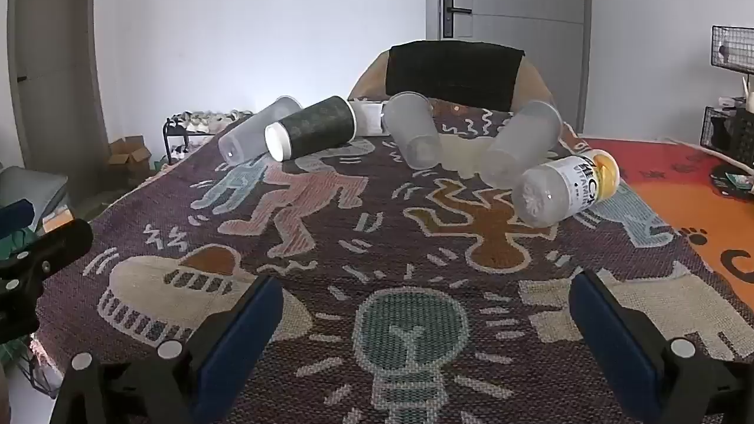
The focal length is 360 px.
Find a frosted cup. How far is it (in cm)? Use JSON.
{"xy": [524, 142], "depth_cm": 46.4}
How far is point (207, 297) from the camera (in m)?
0.247
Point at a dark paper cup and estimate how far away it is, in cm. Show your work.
Pixel: (321, 126)
Edge pixels: (303, 108), (317, 150)
Span in pixels = √((317 - 303)² + (150 - 108)²) = 44 px
Physical span ≈ 7.1 cm
Distance = focal length × physical span / span in pixels = 360 × 7.1 / 44 = 58.1 cm
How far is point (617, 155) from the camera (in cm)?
59.3
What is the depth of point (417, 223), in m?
0.373
